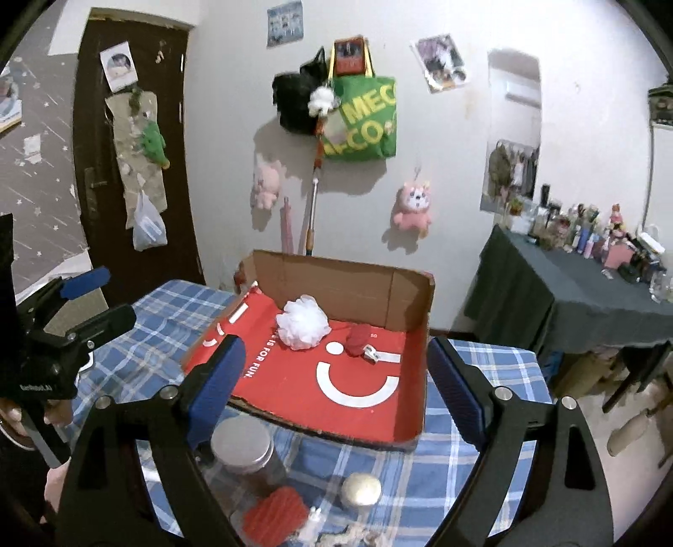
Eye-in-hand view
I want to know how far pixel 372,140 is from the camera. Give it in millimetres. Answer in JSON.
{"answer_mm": 939}
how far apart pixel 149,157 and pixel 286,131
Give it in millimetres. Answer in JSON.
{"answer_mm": 791}
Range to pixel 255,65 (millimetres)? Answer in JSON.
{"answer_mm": 1047}
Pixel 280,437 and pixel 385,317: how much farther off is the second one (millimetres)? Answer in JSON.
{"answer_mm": 201}
